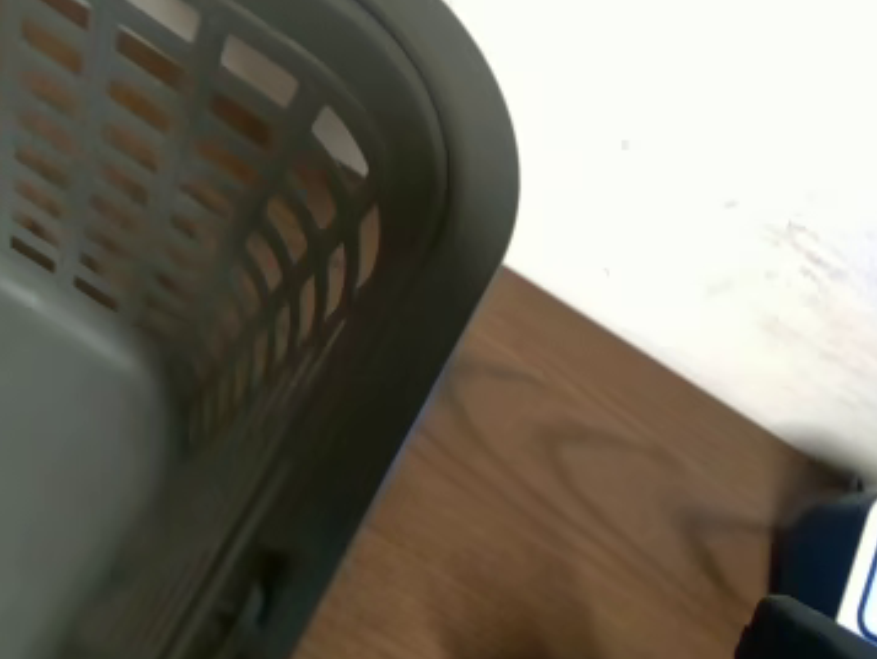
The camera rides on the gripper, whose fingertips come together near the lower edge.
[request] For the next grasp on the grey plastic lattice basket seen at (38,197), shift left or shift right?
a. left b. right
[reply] a
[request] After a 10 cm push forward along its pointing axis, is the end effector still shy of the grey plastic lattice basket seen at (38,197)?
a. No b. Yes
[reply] b
